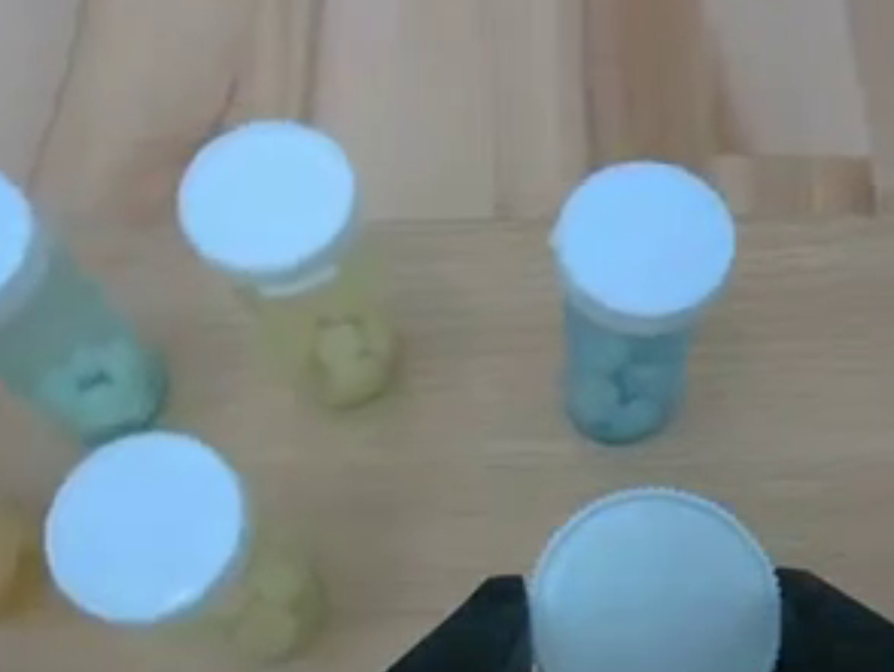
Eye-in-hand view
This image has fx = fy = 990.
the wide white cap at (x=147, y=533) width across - 1 in.
